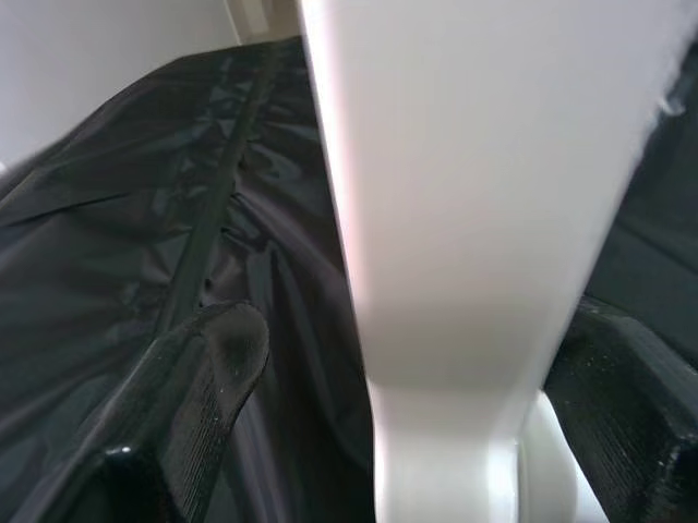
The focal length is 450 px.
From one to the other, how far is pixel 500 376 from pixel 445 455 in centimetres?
2.6

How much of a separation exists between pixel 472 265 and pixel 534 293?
10mm

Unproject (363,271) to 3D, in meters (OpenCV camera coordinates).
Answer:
(0.002, 0.002, 0.065)

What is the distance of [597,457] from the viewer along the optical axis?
7.1cm

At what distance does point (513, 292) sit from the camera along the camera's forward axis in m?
0.06

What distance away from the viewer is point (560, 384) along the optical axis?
3.12 inches

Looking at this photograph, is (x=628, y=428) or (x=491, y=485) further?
(x=491, y=485)

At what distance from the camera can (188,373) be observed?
70 millimetres

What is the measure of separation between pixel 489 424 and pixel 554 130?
5.6 centimetres

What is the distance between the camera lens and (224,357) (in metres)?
0.08

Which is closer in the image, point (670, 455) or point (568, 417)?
point (670, 455)

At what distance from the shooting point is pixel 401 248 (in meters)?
0.06

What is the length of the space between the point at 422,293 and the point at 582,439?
40 millimetres

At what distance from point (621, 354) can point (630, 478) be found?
0.058 ft

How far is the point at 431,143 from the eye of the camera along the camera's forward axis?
0.06m

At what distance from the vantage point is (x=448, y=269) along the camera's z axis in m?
0.06

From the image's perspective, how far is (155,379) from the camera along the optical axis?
0.214ft

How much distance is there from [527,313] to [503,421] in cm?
2.8

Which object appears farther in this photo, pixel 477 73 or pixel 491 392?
pixel 491 392

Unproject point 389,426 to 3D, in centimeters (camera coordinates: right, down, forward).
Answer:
(0.7, 3.3, 8.7)

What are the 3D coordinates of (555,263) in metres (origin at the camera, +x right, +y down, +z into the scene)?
(0.027, 0.000, 0.059)
